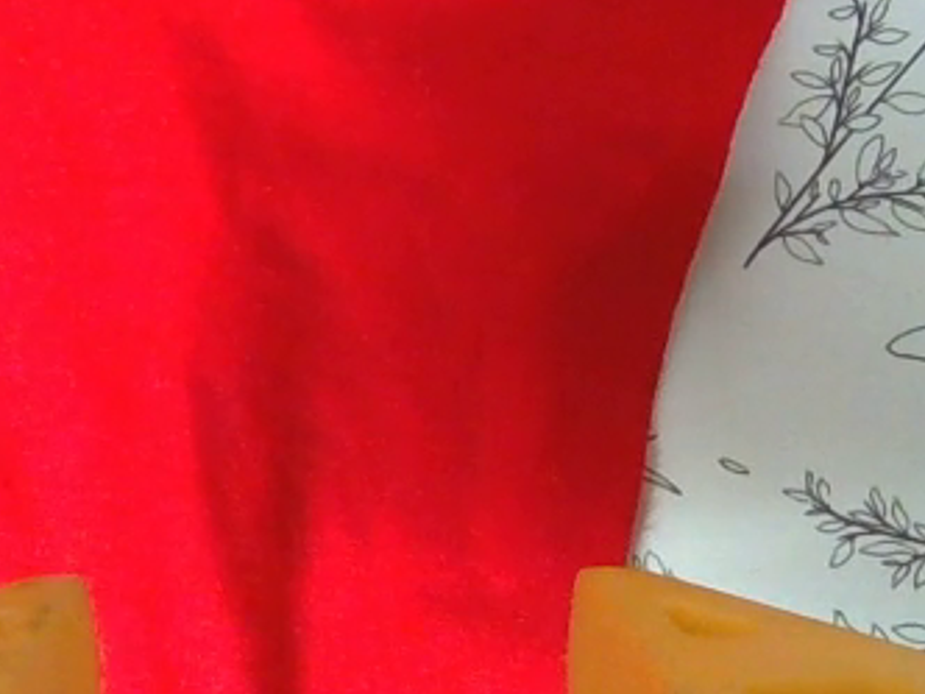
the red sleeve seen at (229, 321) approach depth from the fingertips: 0.068 m
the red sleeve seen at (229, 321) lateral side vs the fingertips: left
